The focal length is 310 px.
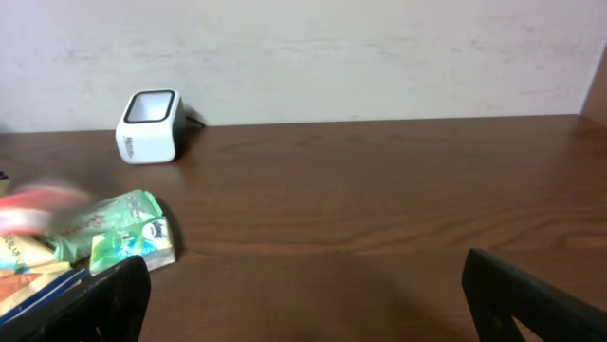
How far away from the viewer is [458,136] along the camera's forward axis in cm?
53.0

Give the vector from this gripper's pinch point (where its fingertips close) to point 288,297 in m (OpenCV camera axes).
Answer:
(-0.010, 0.079, 0.178)

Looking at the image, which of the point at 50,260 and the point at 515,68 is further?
the point at 515,68

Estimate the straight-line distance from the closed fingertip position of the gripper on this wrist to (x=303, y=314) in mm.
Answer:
185

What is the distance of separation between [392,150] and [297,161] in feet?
0.508

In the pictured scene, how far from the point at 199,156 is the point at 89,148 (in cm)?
22.0

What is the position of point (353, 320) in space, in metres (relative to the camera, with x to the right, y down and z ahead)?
(0.043, 0.124, 0.252)

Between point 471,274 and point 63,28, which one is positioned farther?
point 63,28

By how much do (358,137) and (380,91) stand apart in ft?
0.353

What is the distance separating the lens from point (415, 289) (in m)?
0.275

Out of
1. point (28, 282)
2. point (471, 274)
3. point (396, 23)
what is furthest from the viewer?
point (396, 23)

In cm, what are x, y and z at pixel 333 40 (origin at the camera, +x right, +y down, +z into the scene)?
(5.7, -22.4, 53.2)

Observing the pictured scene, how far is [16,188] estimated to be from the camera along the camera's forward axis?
448mm

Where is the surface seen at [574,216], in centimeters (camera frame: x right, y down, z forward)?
(31.1, 5.3, 34.6)

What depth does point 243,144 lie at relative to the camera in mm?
538

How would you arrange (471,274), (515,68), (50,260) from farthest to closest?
(515,68) > (50,260) > (471,274)

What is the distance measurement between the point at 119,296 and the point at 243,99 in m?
0.536

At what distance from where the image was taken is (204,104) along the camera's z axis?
591mm

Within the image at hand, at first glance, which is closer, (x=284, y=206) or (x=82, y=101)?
(x=284, y=206)

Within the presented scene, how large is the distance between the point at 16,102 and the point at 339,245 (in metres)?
0.677

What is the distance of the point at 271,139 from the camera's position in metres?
0.552

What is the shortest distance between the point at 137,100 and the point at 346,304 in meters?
0.461

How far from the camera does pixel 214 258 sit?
12.44 inches

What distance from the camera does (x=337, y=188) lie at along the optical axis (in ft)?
1.354

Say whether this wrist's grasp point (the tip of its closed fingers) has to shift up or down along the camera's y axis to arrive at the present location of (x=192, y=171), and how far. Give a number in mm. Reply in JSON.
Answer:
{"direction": "up", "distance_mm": 32}

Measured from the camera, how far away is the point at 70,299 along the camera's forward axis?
6.7 cm

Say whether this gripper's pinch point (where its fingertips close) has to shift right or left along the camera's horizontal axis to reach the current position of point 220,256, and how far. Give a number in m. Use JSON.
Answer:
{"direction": "left", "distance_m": 0.083}
